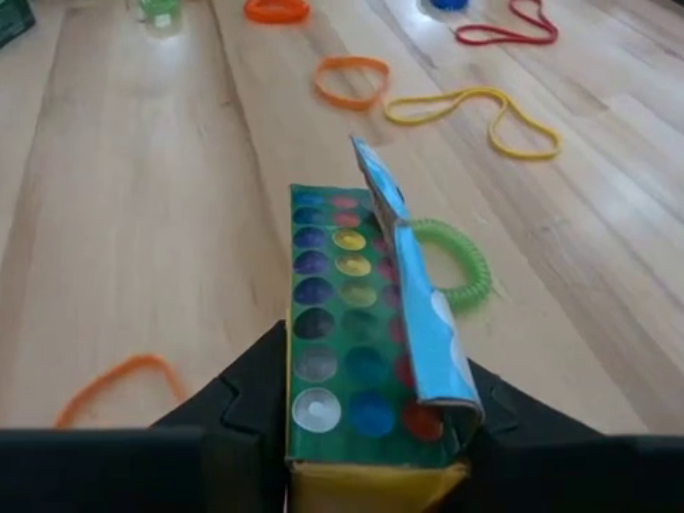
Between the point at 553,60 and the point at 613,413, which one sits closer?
the point at 613,413

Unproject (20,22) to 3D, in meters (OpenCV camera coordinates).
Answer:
(-0.281, -0.205, 0.380)

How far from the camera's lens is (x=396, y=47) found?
1.196 feet

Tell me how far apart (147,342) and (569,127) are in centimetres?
27.5

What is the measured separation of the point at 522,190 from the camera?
25.8 cm

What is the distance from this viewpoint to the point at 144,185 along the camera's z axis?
0.841 feet

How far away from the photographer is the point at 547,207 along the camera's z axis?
25.0 centimetres

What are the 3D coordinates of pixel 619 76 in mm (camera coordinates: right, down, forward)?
(195, -127, 338)

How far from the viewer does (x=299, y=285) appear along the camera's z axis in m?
0.085

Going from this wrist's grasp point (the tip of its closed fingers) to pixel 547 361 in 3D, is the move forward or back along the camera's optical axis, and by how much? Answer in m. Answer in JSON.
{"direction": "forward", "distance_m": 0.083}

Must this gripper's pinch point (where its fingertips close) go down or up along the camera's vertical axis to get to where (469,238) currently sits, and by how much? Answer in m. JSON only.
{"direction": "up", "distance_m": 0.028}

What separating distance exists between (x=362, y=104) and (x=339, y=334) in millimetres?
258

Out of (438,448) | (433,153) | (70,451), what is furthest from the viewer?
(433,153)

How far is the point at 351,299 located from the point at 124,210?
20.4 cm

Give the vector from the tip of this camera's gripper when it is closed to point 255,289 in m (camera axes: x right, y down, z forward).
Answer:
(-0.043, -0.004, 0.101)

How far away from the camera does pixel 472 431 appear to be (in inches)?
2.61

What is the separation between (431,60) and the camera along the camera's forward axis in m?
0.351

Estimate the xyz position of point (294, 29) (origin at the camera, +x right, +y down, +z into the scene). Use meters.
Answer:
(-0.041, -0.191, 0.385)

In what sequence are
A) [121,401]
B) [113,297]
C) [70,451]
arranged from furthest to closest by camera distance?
[113,297] > [121,401] > [70,451]

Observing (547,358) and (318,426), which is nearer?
(318,426)

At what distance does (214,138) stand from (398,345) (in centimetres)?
24.5

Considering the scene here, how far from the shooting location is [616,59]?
354 millimetres

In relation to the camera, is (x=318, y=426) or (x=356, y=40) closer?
(x=318, y=426)

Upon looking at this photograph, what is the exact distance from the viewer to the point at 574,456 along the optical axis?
4.7 centimetres

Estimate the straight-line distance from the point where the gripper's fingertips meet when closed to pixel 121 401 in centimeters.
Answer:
11.7

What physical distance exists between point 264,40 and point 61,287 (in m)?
0.260

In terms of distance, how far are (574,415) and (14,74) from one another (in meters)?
0.426
